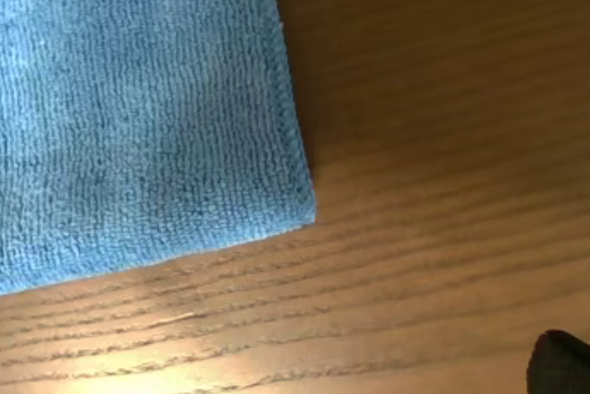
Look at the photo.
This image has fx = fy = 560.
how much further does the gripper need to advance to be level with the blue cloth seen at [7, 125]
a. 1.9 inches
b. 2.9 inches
b.
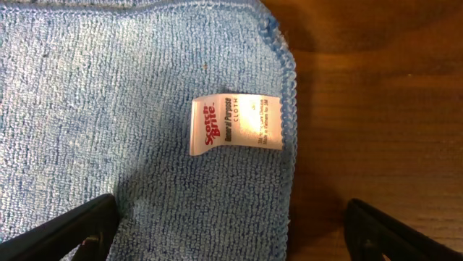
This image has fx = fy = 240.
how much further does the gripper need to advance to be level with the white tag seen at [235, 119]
0.4 inches
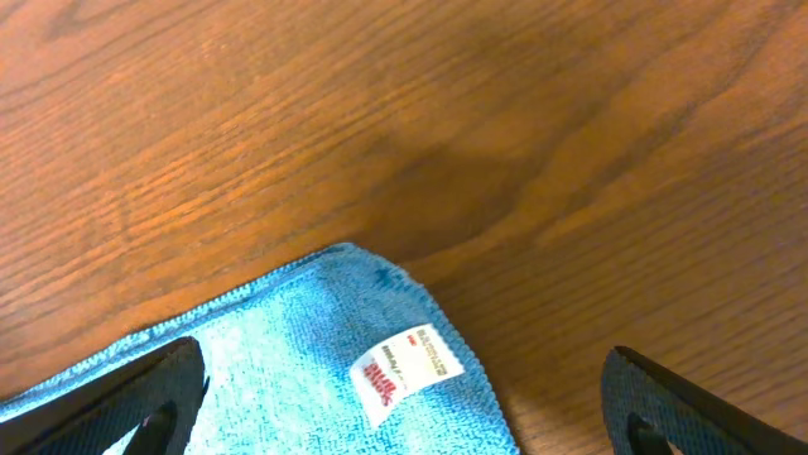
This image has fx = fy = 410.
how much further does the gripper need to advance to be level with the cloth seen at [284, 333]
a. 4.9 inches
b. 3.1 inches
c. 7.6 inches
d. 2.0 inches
d.
